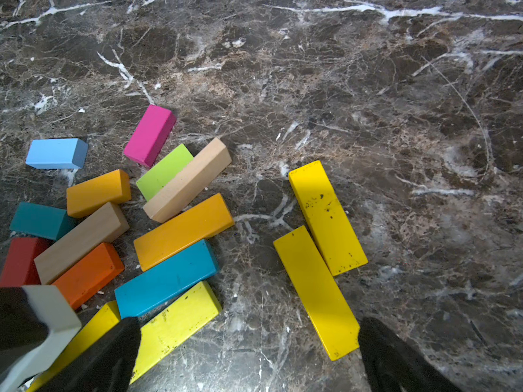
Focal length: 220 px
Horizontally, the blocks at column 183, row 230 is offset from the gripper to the left.
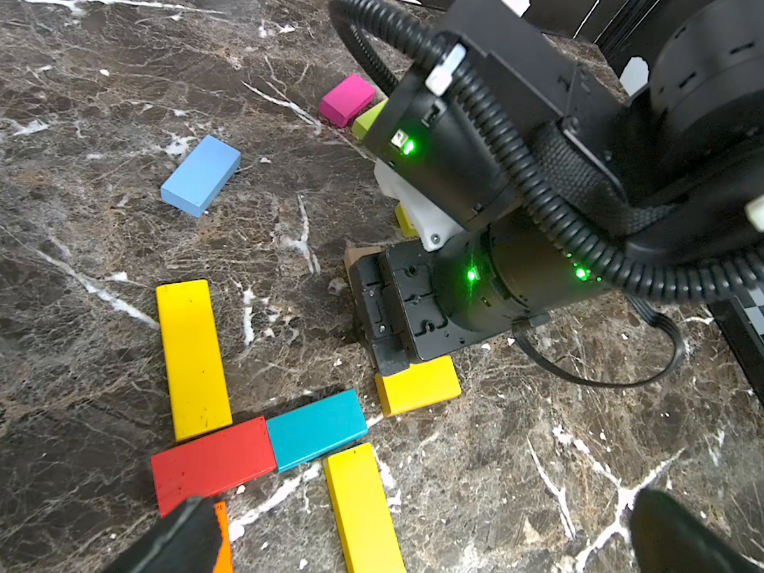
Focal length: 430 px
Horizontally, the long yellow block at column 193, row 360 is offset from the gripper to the left.
